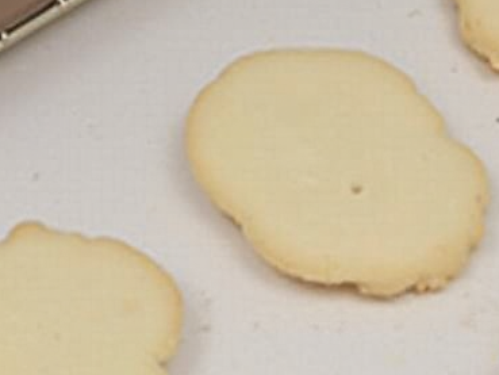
direct distance the surface at (61, 30)–the cookie seen at (336, 169) (millimetres) = 86
the cookie seen at (336, 169) z distance from camera (millimetres) = 757
camera range to the surface at (61, 30) (millimetres) = 809
distance from camera to the surface at (161, 64) (millimetres) = 800
